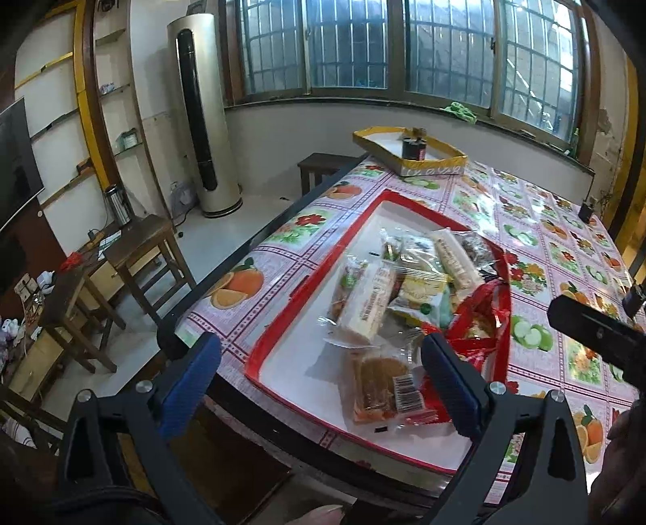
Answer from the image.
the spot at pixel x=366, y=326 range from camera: 0.18 m
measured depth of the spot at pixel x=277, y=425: 0.17 m
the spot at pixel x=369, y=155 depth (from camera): 0.58 m
